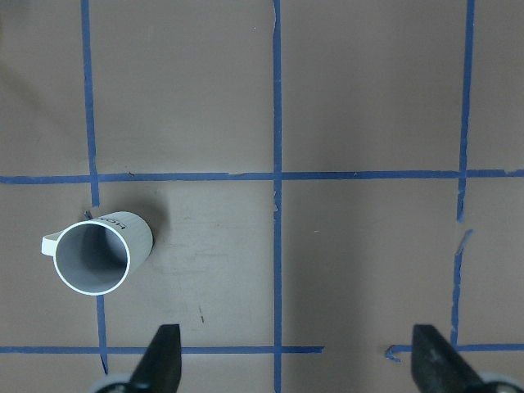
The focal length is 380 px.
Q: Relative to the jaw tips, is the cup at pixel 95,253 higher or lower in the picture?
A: Higher.
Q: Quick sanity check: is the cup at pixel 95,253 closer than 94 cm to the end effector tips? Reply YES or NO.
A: YES.
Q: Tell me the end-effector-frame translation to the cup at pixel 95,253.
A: Left 23.5 cm, then down 5.2 cm, then forward 32.9 cm.
